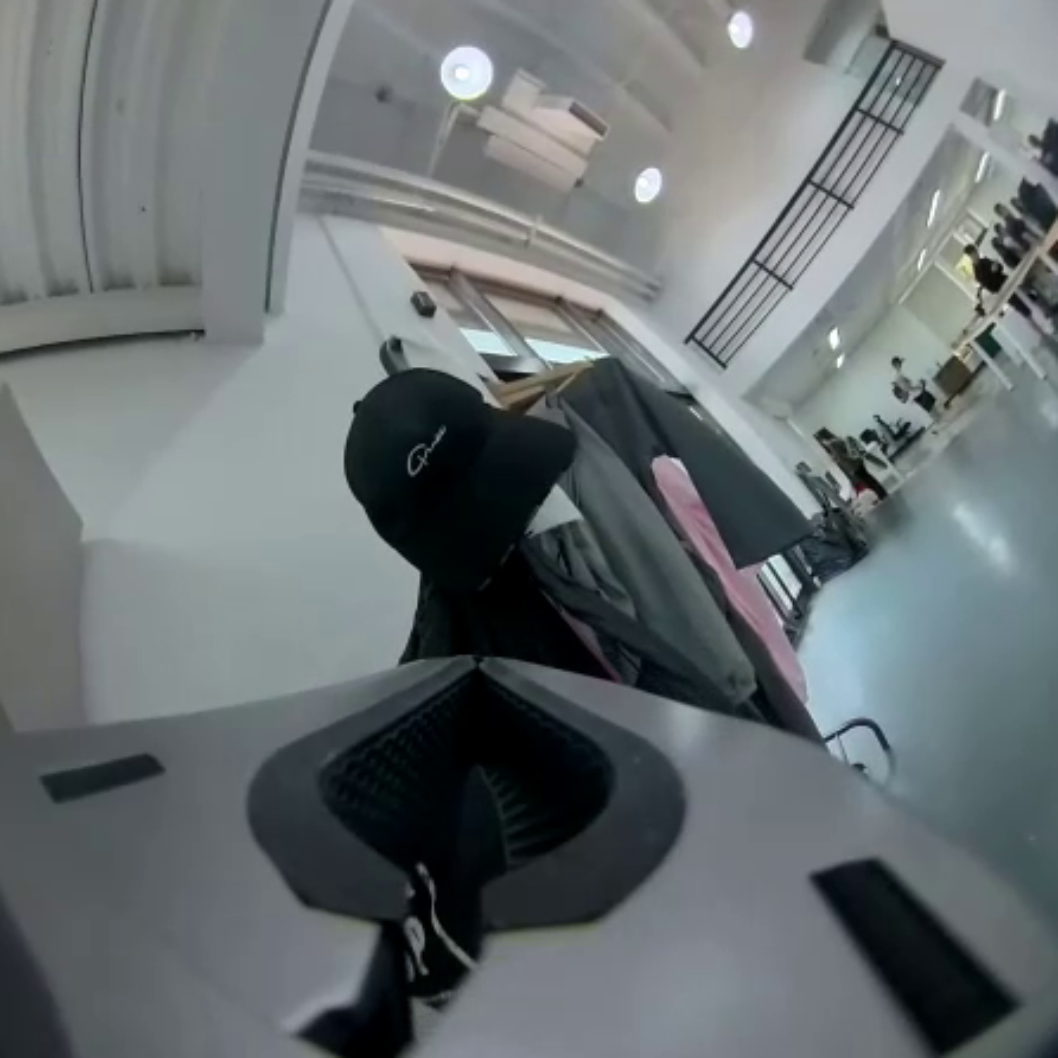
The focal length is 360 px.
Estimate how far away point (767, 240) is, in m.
3.762
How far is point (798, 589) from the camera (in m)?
2.467
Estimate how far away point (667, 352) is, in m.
4.379
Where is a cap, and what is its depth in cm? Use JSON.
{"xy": [449, 477], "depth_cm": 29.1}
